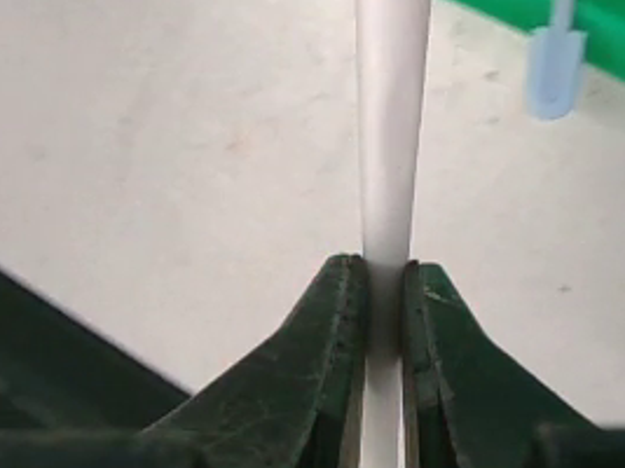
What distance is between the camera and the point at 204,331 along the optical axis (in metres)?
0.43

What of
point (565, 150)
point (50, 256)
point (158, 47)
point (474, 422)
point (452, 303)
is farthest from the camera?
point (50, 256)

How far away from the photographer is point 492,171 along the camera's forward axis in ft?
1.15

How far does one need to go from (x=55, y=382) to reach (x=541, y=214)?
26.4 centimetres

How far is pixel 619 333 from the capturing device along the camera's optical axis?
356mm

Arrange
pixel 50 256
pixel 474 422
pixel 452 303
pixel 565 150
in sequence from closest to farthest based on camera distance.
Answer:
pixel 474 422, pixel 452 303, pixel 565 150, pixel 50 256

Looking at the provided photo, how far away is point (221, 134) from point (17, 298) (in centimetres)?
15.0

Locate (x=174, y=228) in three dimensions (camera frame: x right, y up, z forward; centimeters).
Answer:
(-6.0, 0.3, 41.7)

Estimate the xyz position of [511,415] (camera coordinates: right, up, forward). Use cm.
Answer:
(1.8, -1.6, 8.3)

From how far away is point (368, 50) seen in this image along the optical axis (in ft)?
0.42

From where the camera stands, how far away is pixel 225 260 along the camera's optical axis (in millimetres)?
413

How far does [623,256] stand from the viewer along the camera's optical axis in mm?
343

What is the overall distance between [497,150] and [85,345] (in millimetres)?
229

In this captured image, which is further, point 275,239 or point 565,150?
point 275,239

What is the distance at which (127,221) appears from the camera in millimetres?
425

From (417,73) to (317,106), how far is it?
0.24 metres

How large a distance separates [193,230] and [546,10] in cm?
19.6

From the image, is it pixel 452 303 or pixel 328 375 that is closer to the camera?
pixel 328 375

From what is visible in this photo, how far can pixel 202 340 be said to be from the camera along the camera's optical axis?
43.5cm

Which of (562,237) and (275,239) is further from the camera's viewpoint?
(275,239)

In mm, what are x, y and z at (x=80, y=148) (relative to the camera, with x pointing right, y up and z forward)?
(-102, 39, 420)

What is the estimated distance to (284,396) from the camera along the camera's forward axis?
0.09 metres

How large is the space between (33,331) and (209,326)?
9.9cm
